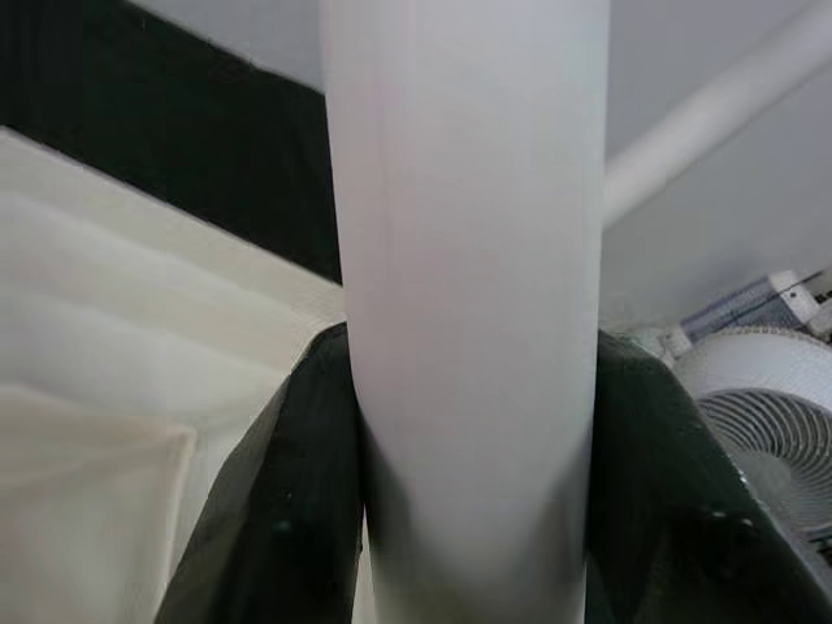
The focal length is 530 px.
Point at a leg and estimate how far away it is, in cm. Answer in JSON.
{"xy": [468, 325], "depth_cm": 6.0}
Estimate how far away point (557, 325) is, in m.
0.062
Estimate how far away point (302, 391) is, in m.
0.068
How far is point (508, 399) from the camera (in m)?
0.061
